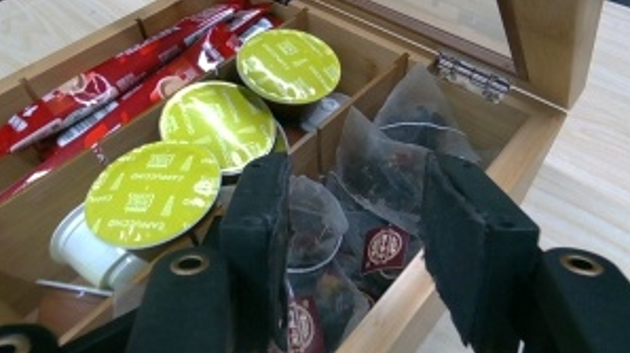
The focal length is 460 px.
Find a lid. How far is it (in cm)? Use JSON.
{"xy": [153, 191], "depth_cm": 17.4}
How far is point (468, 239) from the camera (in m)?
0.076
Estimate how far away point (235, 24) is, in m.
0.260
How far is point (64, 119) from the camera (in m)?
0.213
